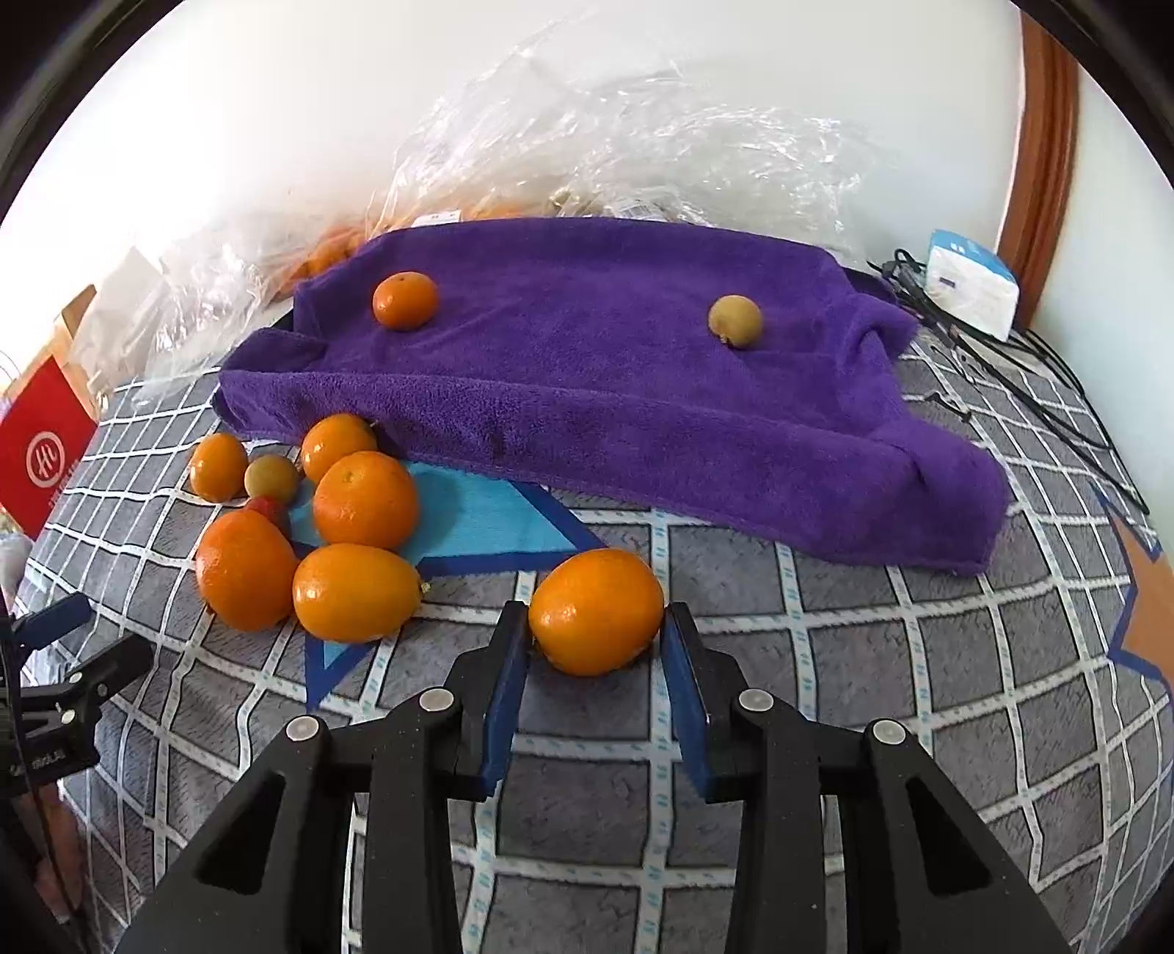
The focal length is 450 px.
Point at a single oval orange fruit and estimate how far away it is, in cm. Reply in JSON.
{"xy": [596, 611], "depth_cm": 10.4}
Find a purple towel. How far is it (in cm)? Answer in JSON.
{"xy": [588, 397], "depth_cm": 13.8}
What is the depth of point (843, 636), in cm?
12.1
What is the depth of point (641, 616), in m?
0.108
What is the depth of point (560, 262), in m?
0.284
